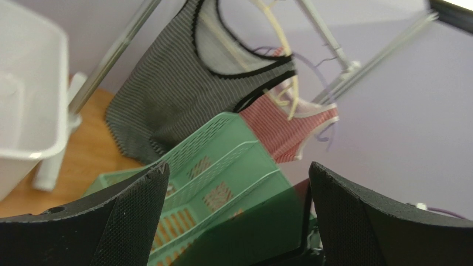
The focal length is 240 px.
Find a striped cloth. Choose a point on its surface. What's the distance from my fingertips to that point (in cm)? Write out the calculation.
Where the fingertips would meet: pixel (238, 166), depth ≈ 14.9 cm
Striped cloth: pixel (199, 78), depth ≈ 58.4 cm
Forward = object depth - fingertip depth = 58.4 - 14.9 = 43.5 cm
Right of the fingertips ≈ -9.7 cm
Down from the fingertips ≈ -15.8 cm
Straight-line distance = sqrt(forward^2 + right^2 + down^2) = sqrt(43.5^2 + (-9.7)^2 + (-15.8)^2) = 47.3 cm
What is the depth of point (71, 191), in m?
0.457
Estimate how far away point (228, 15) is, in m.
0.699
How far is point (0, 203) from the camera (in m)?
0.370
